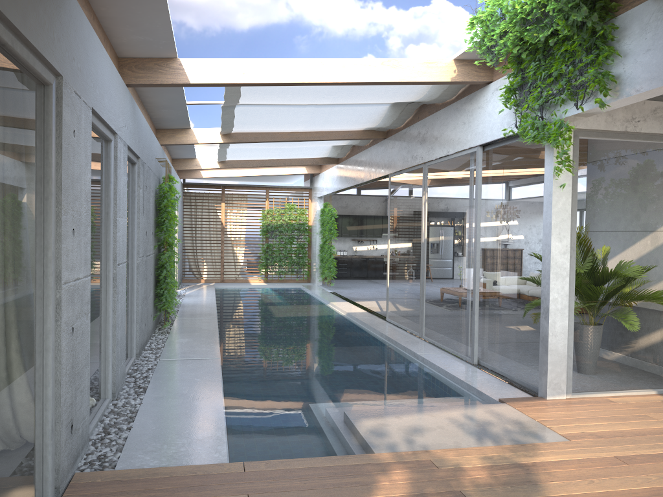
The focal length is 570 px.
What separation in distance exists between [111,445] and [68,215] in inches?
71.7

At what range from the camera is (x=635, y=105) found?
5717 mm

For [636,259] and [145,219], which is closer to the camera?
[636,259]

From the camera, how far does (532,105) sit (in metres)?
5.65

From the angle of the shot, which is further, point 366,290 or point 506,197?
point 366,290

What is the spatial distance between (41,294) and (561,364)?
465 cm

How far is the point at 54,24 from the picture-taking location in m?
3.15

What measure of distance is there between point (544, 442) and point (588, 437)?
0.41 meters

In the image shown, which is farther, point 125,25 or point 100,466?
point 125,25

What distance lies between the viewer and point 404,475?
3777 millimetres

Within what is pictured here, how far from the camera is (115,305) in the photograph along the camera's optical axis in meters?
5.35

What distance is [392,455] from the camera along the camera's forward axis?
412 centimetres

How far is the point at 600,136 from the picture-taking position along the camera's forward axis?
223 inches

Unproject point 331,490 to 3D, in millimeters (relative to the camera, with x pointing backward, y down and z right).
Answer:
(-3530, 1491, 2)

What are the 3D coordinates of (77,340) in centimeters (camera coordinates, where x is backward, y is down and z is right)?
(-379, 61, -168)

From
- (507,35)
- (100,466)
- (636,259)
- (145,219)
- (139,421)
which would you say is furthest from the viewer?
(145,219)

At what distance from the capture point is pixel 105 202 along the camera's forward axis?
5.17 metres

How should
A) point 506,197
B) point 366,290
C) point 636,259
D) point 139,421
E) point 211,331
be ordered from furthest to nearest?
point 366,290 → point 211,331 → point 506,197 → point 636,259 → point 139,421

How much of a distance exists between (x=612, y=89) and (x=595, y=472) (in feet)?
9.84

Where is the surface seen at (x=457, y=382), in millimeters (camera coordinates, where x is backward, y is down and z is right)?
(-6539, 1530, 1434)

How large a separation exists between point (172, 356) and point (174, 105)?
11.8 feet

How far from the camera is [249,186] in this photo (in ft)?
60.3

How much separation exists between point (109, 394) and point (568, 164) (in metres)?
4.69
